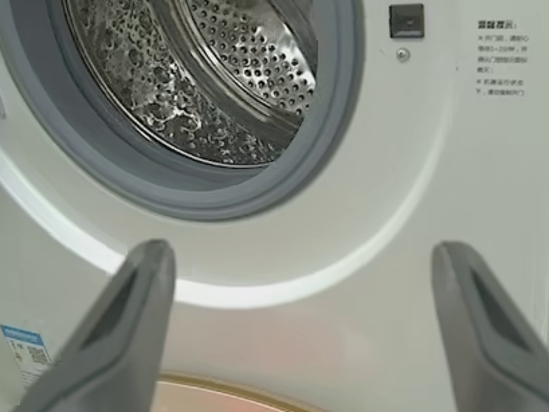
(1) What distance is the point at column 28, row 175 from the camera at, in mm?
Solution: approximately 642 mm
(2) Figure out whether the point at column 28, row 344 or the point at column 388, row 226 is nearer the camera.
Solution: the point at column 388, row 226
(3) Find the distance between the point at column 365, row 324 and the camera. Report lengths in mm.
Solution: approximately 525 mm
(4) What is the depth value of the point at column 353, row 320, in mm?
Solution: approximately 530 mm
(5) Work out how far the point at column 159, row 287 is from the camera's viewpoint. Report lengths in mm.
Solution: approximately 99 mm
(6) Depth to the point at column 179, row 192, please. Report lengths in mm.
Solution: approximately 573 mm
(7) distance the point at column 28, row 344 and the point at column 179, row 192
Report lengths in mm.
Solution: approximately 311 mm
